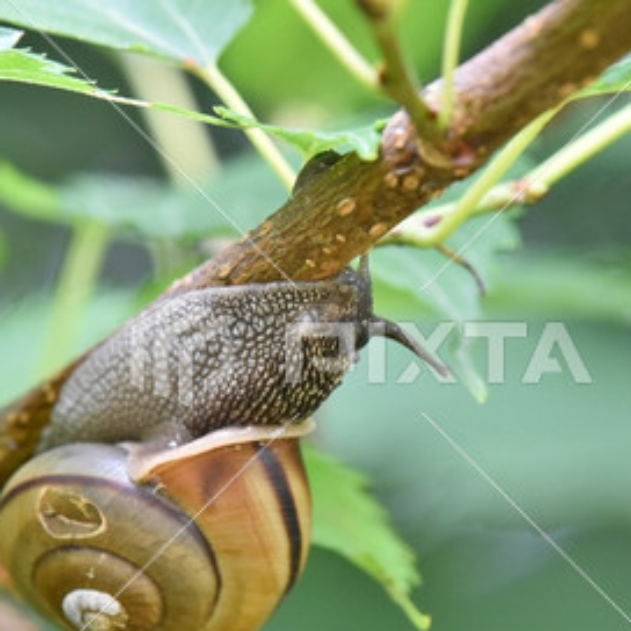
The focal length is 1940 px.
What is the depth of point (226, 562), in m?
0.196
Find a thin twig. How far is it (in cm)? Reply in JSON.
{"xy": [532, 179], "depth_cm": 19.8}
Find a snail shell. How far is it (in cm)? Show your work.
Pixel: (161, 537)
Edges: (1, 553), (309, 520)
Size in the image = √((309 - 1)² + (553 - 520)²) = 310 px
Physical size ≈ 3.1 cm
Distance = focal length · physical size / size in the image = 1940 · 3.1 / 310 = 19.4 cm
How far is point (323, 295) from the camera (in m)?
0.190
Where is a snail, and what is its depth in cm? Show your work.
Pixel: (186, 465)
Edges: (66, 627), (363, 260)
Size in the image = √((363 - 66)² + (627 - 260)²) = 472 px
Physical size ≈ 4.8 cm
Distance = focal length · physical size / size in the image = 1940 · 4.8 / 472 = 19.7 cm
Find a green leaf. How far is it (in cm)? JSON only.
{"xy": [144, 200], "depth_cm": 27.5}
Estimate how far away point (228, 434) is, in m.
0.199
